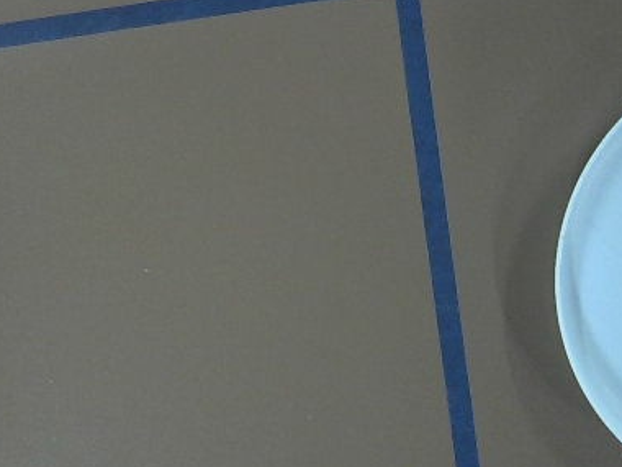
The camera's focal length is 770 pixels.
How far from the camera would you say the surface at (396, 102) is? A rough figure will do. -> about 33 centimetres
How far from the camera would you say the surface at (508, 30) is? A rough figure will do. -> about 33 centimetres
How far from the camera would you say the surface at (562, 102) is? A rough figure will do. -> about 33 centimetres
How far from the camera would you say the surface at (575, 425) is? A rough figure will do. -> about 34 centimetres
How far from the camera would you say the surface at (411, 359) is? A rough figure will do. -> about 34 centimetres
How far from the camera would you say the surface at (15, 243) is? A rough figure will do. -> about 34 centimetres
